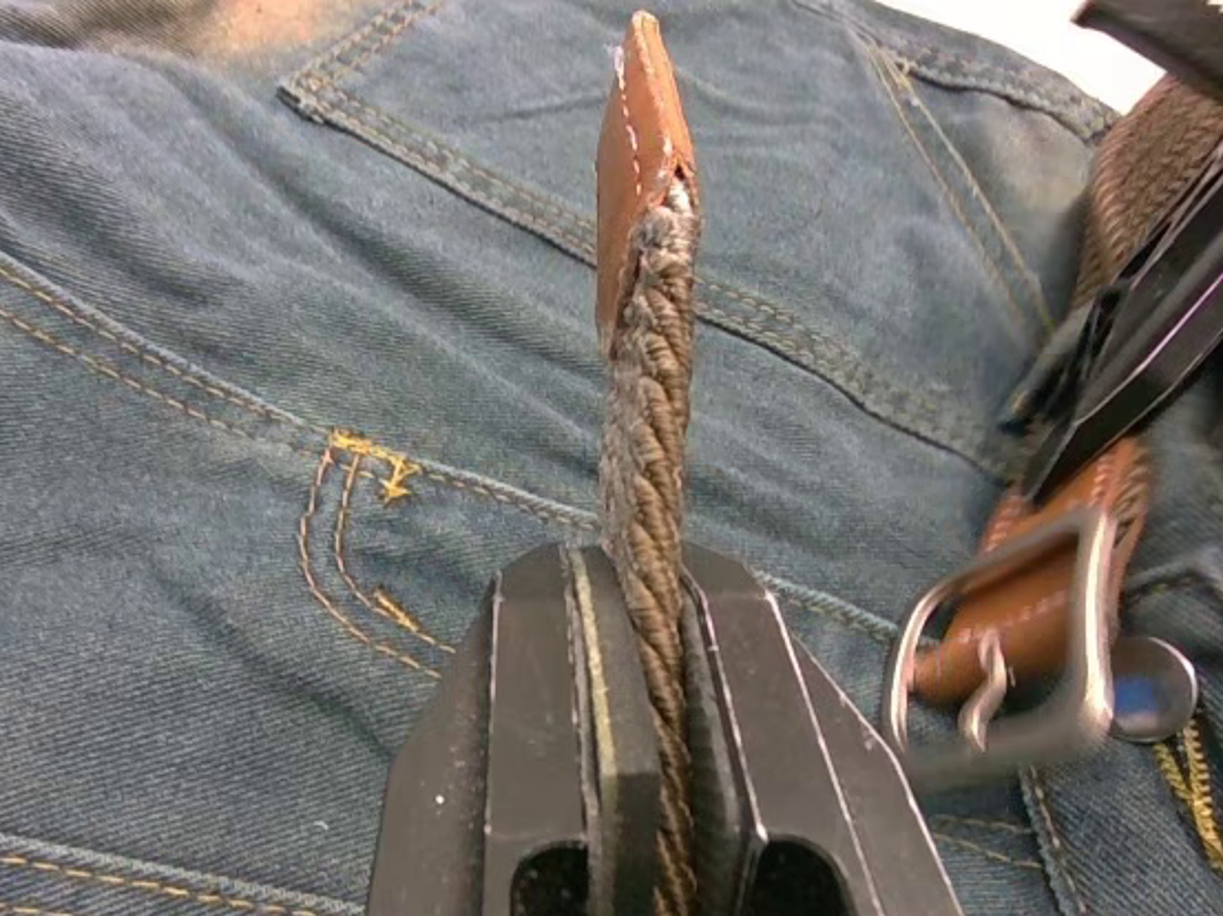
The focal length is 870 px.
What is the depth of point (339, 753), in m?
0.141
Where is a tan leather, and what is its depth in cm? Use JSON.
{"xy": [642, 149], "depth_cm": 8.4}
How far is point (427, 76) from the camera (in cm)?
23.7
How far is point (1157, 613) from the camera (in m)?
0.151
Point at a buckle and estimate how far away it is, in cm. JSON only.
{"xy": [1071, 724], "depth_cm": 12.1}
